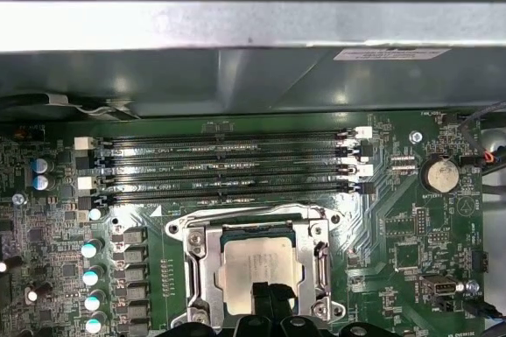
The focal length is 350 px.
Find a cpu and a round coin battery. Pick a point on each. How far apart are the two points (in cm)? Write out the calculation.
Cpu: at (259, 270), depth ≈ 19.4 cm
Round coin battery: at (440, 175), depth ≈ 20.6 cm
Gap in the image plane ≈ 12.0 cm
Depth gap = 20.6 − 19.4 = 1.2 cm
Straight-line distance = √(gap in the image plane² + depth gap²) = √(12.0² + 1.2²) = 12.1 cm
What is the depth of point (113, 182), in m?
0.189
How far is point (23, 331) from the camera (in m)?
0.189
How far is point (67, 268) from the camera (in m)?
0.191
